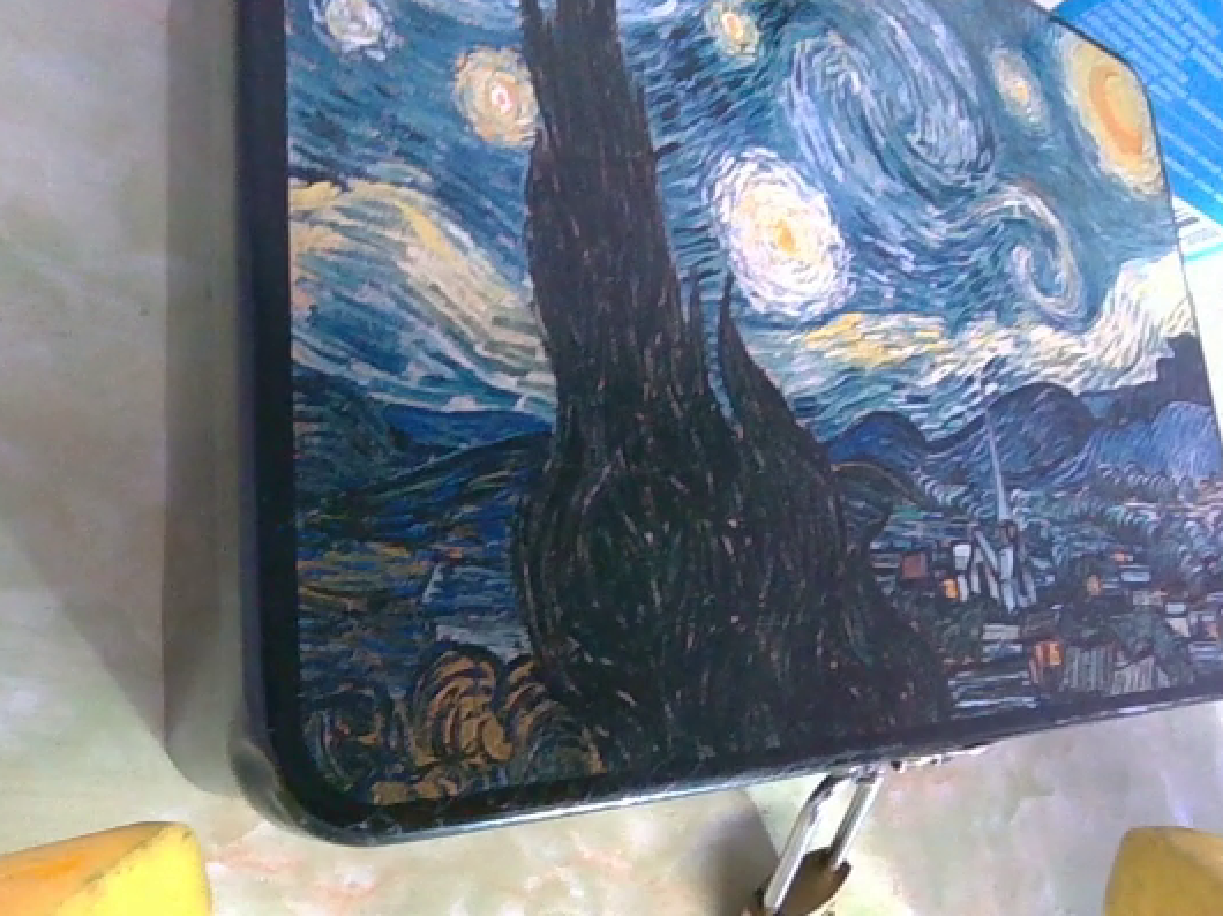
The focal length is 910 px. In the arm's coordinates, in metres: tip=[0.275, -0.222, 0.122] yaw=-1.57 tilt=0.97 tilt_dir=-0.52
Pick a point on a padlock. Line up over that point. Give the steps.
Padlock: at (794, 901)
Going straight down, the gripper lands at: (554, 811)
Gap right in the image ~ 0.099 m
Gap up in the image ~ -0.020 m
Image right, in the arm's axes = (cos(yaw), sin(yaw)) = (cos(-1.57), sin(-1.57)) = (0.001, -1.000)
Image up, in the arm's axes = (-sin(yaw), cos(yaw)) = (1.000, 0.001)
Move = gap right * image right + gap up * image up = 0.099 * (0.001, -1.000) + (-0.020) * (1.000, 0.001) = (-0.020, -0.099) m
New position = tip + move = (0.275, -0.222) + (-0.020, -0.099) = (0.255, -0.321) m
Length of the move = sqrt((-0.020)**2 + (-0.099)**2) = 0.101 m
Lined up to begin with (within 0.02 m)? 0.101 >= 0.02, so no
